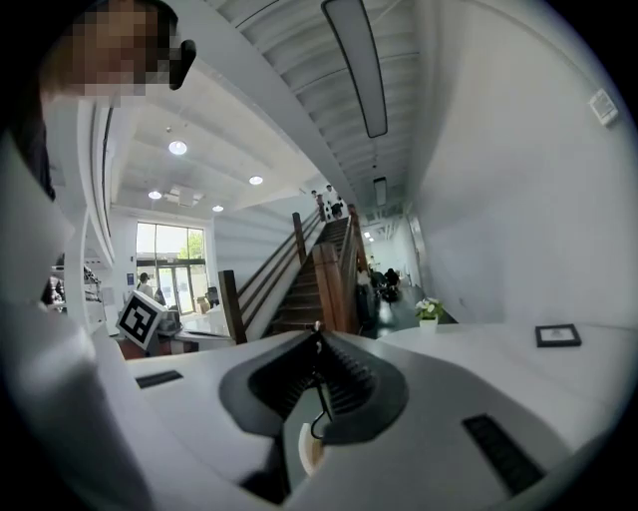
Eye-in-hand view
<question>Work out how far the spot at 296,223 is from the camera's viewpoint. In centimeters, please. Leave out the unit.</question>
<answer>360.6</answer>
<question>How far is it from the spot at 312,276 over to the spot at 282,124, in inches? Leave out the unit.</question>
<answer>93.6</answer>
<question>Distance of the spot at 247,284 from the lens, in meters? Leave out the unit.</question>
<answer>2.018</answer>
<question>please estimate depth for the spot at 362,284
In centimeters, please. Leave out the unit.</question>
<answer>240.6</answer>
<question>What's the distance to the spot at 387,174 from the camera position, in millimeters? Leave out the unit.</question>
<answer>2462</answer>
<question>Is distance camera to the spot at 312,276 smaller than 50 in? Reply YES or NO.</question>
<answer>NO</answer>
